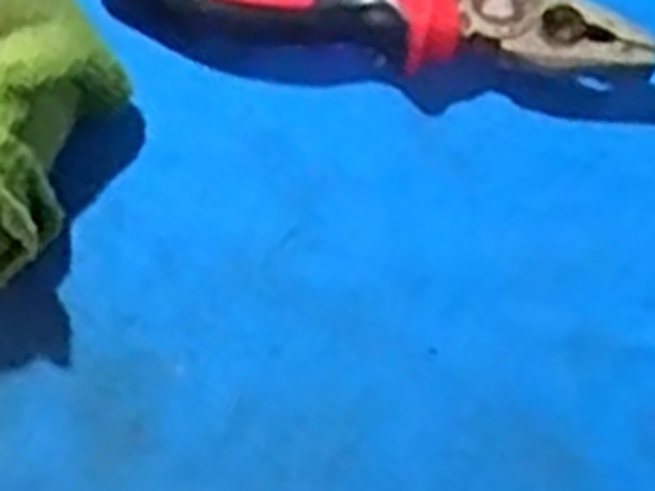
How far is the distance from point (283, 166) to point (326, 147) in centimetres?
1.4

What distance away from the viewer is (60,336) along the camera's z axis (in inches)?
14.02

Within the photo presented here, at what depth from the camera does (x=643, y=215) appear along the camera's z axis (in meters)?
0.39

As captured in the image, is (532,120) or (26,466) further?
(532,120)

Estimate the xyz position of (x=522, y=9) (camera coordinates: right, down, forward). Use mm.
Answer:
(53, -65, 393)

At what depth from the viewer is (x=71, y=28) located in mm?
360

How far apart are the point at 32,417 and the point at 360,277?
0.316 ft

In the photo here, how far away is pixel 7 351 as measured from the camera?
1.155 ft

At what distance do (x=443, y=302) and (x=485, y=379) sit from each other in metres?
0.02

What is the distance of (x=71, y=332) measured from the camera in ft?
1.17

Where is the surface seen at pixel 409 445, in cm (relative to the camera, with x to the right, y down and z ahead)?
(2.1, 5.2, 35.5)

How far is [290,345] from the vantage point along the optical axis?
36.4cm

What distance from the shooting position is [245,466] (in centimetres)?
34.8

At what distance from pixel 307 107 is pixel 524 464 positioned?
0.12 meters

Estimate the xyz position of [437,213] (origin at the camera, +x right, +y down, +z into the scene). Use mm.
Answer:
(30, -9, 384)

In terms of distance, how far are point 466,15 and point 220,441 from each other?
13.7 centimetres

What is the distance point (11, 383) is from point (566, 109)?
0.17m

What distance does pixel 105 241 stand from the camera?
369 millimetres

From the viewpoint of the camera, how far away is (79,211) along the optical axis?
37.1cm
